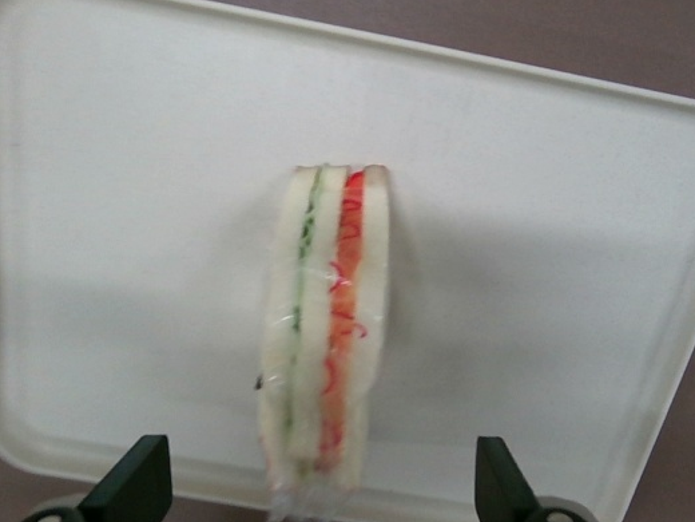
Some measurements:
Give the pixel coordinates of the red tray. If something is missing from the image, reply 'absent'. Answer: absent
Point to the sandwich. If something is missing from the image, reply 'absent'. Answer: (325,366)
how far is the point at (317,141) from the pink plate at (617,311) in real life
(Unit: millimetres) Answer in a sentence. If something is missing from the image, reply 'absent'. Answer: absent
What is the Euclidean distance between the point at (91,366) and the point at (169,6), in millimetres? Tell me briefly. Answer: Best guess: 196mm.
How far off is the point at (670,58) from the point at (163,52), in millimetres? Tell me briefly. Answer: Close to 241mm.
